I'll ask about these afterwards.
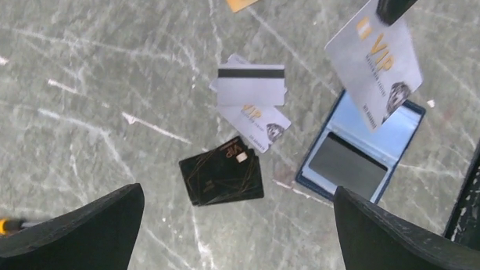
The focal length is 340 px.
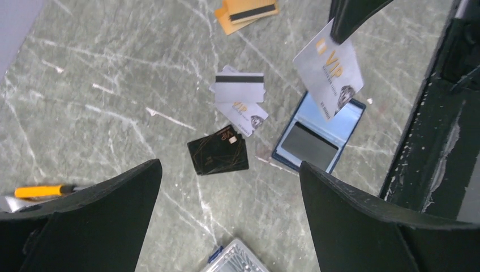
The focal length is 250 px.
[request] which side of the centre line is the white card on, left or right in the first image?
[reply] Right.
